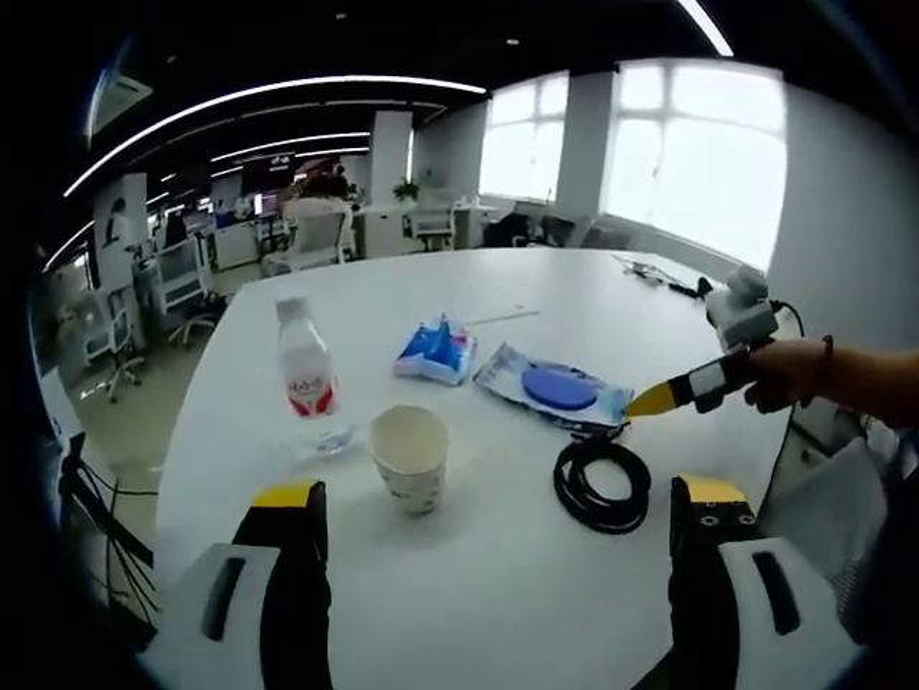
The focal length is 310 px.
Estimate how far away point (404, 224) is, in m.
2.976
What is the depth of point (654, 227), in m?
2.205
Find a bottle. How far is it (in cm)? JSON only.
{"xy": [305, 360], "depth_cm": 22.8}
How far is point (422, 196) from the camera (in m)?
2.930
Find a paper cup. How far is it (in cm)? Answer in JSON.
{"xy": [409, 439], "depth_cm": 23.9}
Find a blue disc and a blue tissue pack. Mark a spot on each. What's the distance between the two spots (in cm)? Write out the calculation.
Blue disc: at (556, 388), depth ≈ 41.0 cm
Blue tissue pack: at (438, 352), depth ≈ 44.0 cm
Gap in the image plane ≈ 17.3 cm
Depth gap = 44.0 − 41.0 = 3.0 cm
Straight-line distance = √(gap in the image plane² + depth gap²) = √(17.3² + 3.0²) = 17.6 cm
